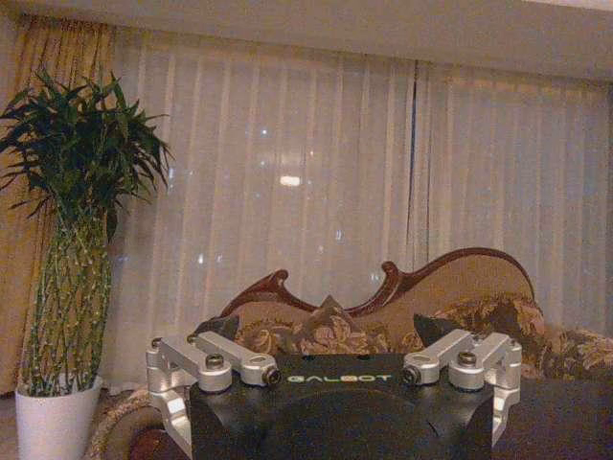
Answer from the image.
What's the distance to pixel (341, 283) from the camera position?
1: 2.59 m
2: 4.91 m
1: 2.59 m
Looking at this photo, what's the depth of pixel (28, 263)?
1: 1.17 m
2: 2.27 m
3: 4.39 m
2: 2.27 m
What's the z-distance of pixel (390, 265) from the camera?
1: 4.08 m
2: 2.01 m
2: 2.01 m
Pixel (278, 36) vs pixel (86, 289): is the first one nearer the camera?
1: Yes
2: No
2: No
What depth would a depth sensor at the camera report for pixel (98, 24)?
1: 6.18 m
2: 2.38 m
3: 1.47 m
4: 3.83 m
2: 2.38 m
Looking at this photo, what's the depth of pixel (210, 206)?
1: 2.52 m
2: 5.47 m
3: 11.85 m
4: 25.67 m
1: 2.52 m
